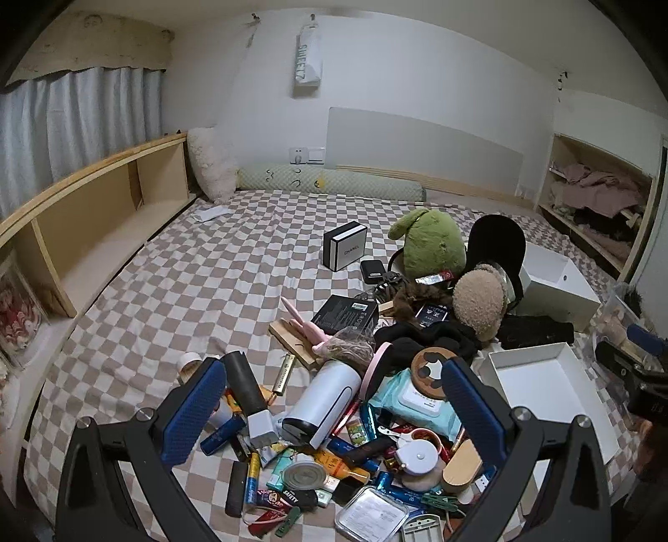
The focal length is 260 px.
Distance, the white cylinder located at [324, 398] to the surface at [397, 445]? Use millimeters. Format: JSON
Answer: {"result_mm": 124}
